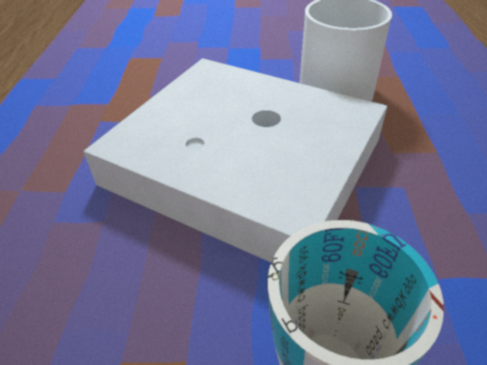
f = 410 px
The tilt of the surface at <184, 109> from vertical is 90 deg.
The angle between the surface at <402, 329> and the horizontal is 84 deg.
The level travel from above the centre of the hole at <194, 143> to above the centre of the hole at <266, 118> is 7.2 centimetres.
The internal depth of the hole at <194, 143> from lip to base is 0.4 centimetres.
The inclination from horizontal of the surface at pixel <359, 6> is 90 deg.
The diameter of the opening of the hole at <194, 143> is 1.6 centimetres.
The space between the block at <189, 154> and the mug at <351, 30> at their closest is 2.2 centimetres.
